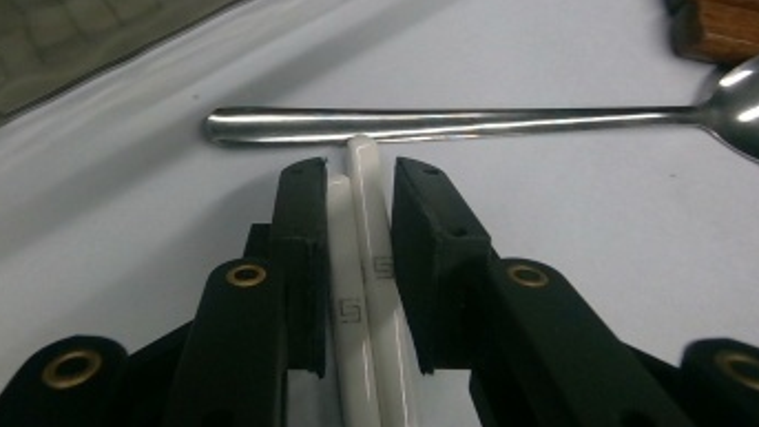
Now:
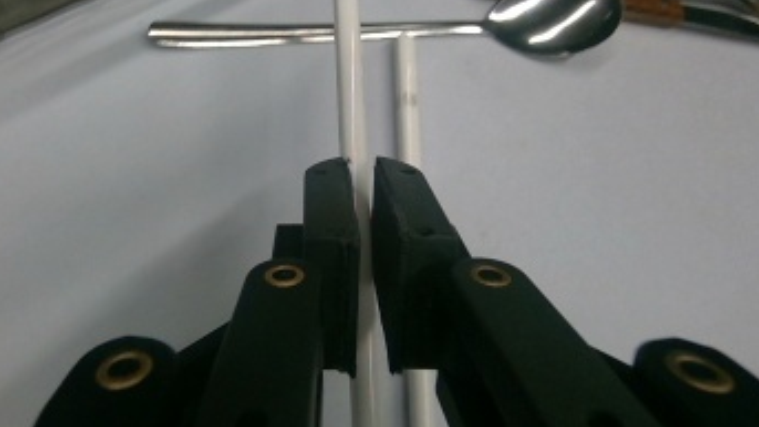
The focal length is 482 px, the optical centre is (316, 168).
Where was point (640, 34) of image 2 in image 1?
out of view
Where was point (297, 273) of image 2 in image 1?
on the gripper
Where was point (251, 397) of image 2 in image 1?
on the gripper
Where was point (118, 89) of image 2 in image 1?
[162, 210]
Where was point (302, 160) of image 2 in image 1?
hidden
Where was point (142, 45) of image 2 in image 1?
[200, 139]
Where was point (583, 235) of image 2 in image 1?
out of view
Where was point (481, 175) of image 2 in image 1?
hidden
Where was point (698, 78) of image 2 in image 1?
out of view
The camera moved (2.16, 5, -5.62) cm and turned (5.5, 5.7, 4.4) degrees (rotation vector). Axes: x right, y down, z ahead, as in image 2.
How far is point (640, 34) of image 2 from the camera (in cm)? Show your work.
Match in image 1: out of view, so can't triangulate
Depth ≈ 21.5 cm
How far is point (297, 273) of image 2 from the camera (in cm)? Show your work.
Match in image 1: it moves with the camera, so can't triangulate
Depth ≈ 7.1 cm
